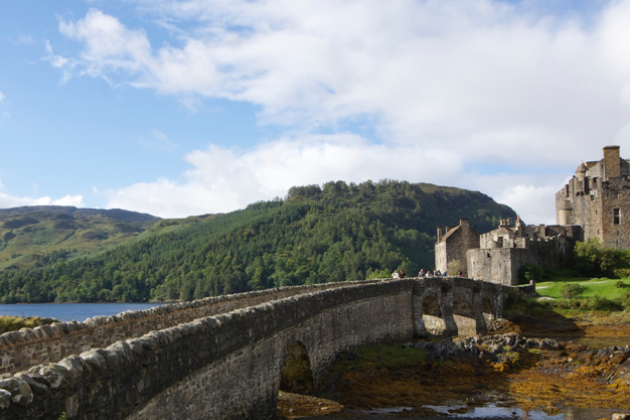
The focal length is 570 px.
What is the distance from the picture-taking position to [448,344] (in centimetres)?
3272

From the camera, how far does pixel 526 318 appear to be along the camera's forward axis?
156 feet

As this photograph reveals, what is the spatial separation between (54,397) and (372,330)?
27.6 meters

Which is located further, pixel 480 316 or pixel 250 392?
pixel 480 316

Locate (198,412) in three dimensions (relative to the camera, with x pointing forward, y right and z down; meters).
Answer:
(10.13, -2.19, 3.82)

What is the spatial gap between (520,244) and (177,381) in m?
54.9

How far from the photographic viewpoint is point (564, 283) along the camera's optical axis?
56.1 metres

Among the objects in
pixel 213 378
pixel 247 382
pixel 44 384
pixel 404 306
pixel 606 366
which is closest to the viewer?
pixel 44 384

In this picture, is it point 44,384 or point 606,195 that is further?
point 606,195

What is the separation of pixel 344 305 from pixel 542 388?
843 centimetres

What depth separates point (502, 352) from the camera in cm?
3058

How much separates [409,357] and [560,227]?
45.2 m

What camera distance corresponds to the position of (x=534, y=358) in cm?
2994

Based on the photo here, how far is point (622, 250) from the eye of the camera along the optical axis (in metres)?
64.3

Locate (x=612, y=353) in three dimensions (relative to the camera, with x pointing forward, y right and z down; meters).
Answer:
(28.06, 12.96, 6.63)

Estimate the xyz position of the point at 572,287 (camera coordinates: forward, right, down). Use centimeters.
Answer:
(5284, 2105, 696)

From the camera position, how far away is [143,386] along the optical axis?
7.52 meters

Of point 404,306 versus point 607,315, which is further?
point 607,315

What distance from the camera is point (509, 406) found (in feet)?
68.0

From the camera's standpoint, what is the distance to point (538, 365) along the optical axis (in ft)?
93.9

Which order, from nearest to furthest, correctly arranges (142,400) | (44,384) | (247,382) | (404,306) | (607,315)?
(44,384) < (142,400) < (247,382) < (404,306) < (607,315)

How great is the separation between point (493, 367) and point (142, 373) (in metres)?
23.5

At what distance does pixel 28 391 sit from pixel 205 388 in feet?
20.7
